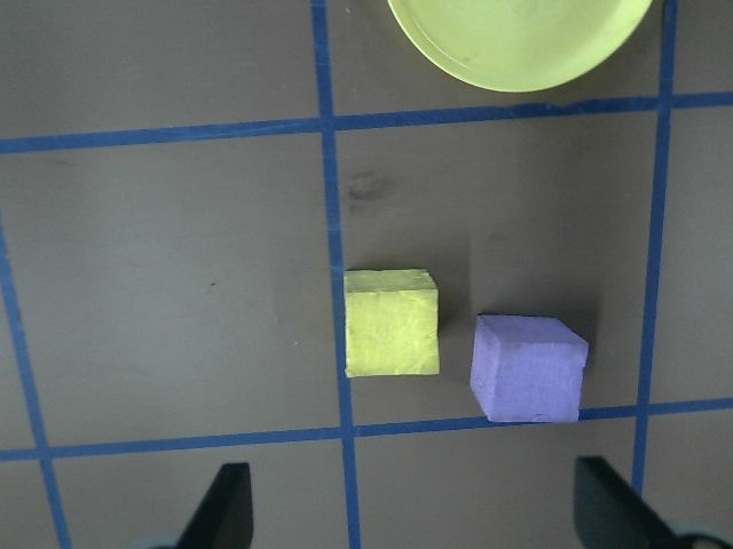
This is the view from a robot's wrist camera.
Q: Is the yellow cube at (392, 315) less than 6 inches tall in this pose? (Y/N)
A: Y
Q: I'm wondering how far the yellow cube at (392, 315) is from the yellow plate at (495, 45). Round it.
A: Around 8 inches
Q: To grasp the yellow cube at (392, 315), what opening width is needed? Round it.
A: Around 2 inches
